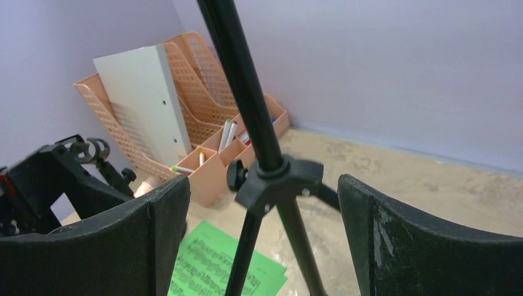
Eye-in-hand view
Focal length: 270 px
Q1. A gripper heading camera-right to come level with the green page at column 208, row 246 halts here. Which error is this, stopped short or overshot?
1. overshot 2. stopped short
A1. 1. overshot

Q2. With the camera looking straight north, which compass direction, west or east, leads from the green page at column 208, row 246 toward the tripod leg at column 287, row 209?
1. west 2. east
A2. 2. east

